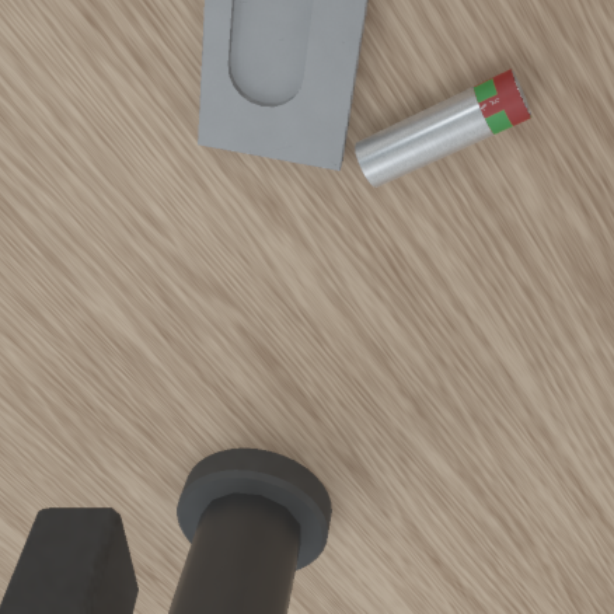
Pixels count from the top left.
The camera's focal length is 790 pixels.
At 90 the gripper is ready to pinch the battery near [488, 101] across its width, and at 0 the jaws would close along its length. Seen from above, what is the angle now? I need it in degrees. Approx. 29°
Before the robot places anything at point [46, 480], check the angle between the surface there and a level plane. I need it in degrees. Approx. 0°
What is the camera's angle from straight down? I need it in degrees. Approx. 36°
